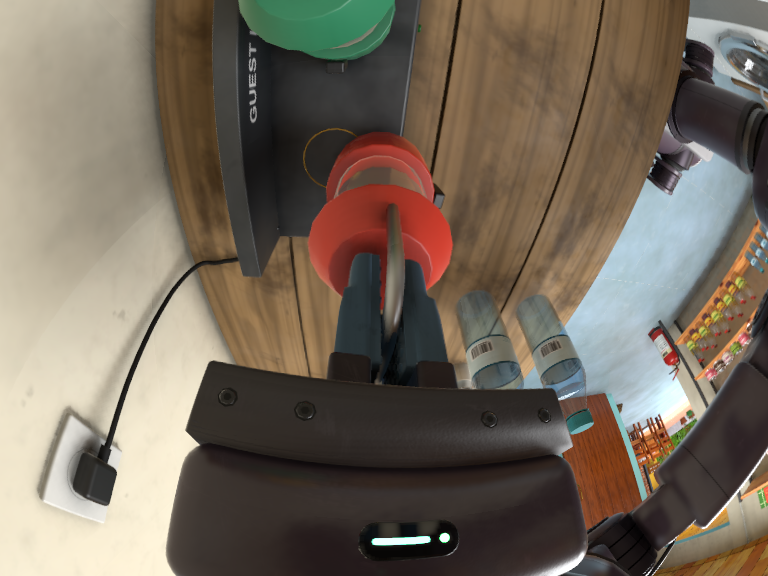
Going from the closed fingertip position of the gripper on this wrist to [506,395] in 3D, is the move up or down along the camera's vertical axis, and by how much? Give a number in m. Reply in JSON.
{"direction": "down", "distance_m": 0.028}

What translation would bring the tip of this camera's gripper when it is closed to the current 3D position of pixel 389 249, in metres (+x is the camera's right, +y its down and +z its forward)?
(0.003, -0.014, -0.030)

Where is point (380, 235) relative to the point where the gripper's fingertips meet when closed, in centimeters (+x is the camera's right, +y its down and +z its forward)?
(0.0, -2.4, -0.5)

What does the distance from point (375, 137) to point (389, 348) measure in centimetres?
16.6

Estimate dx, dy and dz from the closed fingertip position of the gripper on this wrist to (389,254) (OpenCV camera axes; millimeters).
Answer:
(3, -12, -31)

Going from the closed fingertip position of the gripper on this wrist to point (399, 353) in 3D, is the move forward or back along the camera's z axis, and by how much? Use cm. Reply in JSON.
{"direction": "back", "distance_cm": 4.3}

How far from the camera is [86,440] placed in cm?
13.4

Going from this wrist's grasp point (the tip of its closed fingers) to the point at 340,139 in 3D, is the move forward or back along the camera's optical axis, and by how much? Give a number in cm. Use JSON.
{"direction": "forward", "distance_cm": 10.9}

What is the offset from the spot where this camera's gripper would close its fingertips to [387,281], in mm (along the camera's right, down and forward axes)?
(3, -3, -37)

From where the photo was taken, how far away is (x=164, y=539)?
0.20 metres

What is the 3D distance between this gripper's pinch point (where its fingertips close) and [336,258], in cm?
2.5

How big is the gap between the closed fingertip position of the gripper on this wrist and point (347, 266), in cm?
2.0

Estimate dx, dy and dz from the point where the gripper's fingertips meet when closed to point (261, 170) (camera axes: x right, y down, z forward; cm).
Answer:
(-10.2, -10.0, 9.1)

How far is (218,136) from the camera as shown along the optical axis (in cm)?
16.7

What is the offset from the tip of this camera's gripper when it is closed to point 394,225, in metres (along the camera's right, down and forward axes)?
(0.006, -0.025, -0.020)

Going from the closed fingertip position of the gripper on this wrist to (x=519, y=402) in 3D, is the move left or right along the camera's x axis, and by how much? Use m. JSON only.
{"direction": "right", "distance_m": 0.037}

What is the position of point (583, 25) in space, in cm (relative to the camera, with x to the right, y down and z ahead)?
(19.7, -25.9, 15.9)

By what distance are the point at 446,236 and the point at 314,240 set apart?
0.07m

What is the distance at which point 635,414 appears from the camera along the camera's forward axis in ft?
12.24

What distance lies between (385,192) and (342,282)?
0.05 m
